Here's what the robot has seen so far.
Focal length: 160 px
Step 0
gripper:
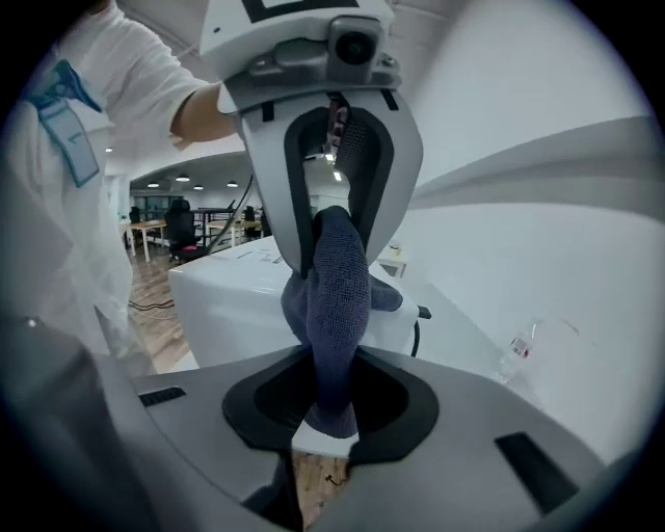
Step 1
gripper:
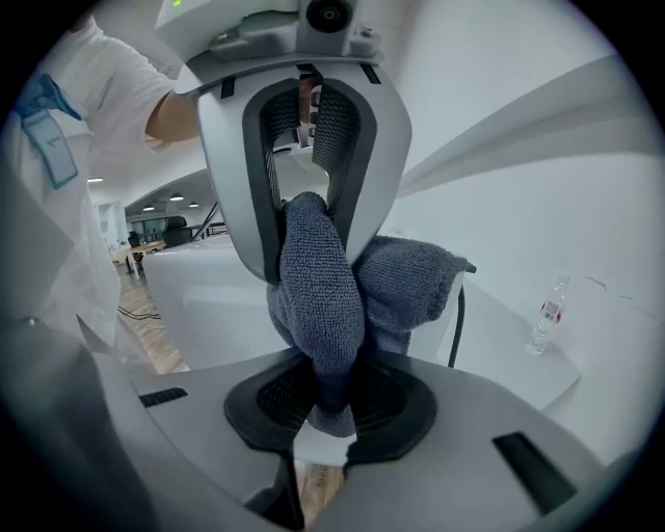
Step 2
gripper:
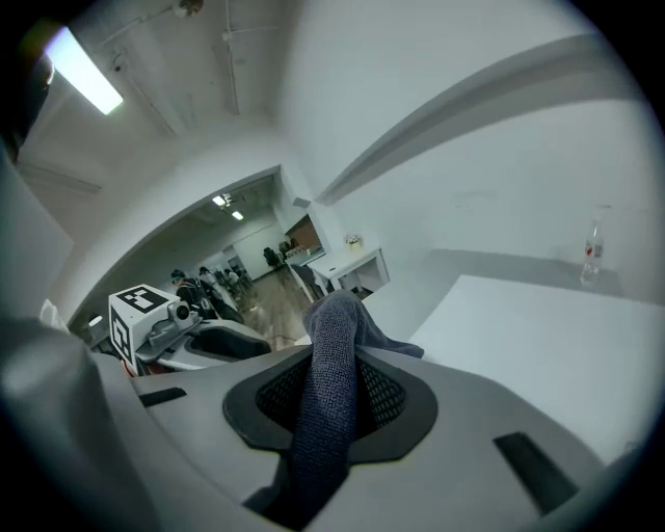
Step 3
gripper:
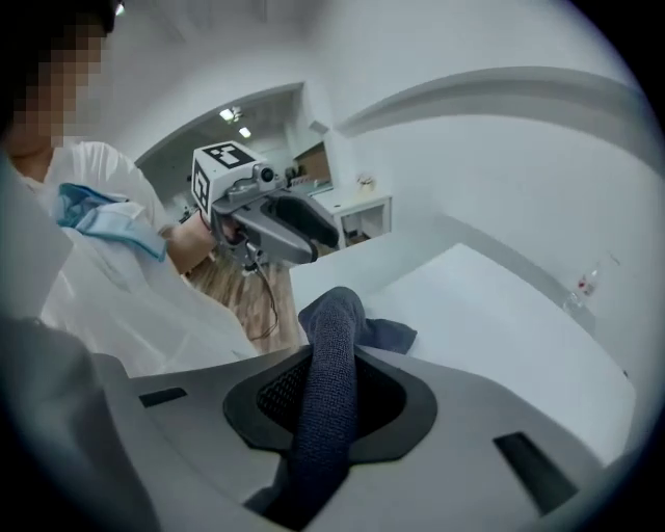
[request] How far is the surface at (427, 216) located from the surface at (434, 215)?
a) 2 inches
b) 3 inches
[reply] b)
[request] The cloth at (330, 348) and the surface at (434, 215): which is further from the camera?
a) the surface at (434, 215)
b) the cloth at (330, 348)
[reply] a)
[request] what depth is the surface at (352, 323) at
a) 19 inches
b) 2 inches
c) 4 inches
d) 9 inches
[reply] c)
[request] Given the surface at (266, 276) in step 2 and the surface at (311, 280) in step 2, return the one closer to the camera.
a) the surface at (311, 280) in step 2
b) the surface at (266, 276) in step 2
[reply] a)
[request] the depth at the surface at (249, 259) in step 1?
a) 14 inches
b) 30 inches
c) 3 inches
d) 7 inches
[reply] c)
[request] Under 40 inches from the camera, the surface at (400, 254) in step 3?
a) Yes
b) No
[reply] a)
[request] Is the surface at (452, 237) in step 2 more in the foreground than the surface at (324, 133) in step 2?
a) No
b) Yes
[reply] b)
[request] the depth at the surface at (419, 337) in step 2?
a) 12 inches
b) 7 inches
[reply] b)
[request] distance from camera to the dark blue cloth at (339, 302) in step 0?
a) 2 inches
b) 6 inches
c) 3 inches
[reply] c)
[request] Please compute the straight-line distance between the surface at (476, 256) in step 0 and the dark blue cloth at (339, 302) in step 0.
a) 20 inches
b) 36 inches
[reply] b)
